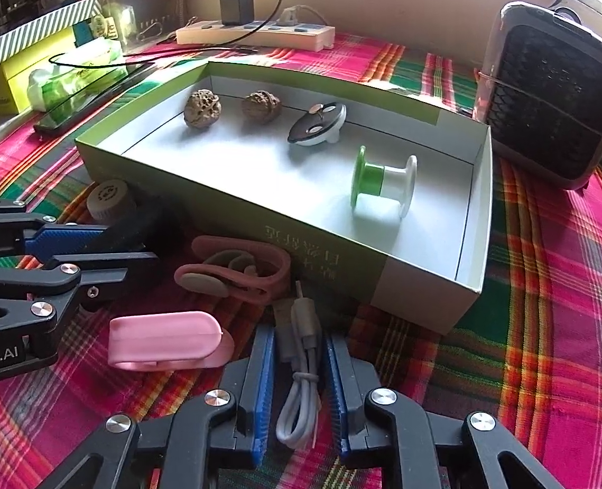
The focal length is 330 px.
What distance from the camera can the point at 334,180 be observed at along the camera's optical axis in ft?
0.630

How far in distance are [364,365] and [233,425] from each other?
0.044 metres

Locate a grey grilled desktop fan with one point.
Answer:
(557,94)

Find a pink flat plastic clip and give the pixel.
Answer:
(166, 345)

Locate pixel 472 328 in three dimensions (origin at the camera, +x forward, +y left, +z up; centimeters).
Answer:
(13.1, -7.9, -3.8)

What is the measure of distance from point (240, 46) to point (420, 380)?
1.515 feet

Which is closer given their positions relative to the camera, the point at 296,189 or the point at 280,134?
the point at 296,189

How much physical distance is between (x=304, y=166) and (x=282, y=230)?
8.6 cm

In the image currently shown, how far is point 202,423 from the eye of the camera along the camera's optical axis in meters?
0.066

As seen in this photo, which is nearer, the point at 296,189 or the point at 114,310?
the point at 114,310

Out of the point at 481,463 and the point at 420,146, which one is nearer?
the point at 481,463

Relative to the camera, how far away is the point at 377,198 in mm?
182

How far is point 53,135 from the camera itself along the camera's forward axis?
0.823ft

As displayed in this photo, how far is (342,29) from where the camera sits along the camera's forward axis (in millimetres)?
475

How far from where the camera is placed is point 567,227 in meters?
0.178

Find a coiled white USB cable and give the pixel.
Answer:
(301, 374)

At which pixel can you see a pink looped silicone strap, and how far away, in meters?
[234, 276], 0.127 meters

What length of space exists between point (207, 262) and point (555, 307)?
0.182 metres

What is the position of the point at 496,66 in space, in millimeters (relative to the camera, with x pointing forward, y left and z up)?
(181, -143, 131)

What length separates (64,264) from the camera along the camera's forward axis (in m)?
0.094

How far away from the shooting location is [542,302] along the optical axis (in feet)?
0.455
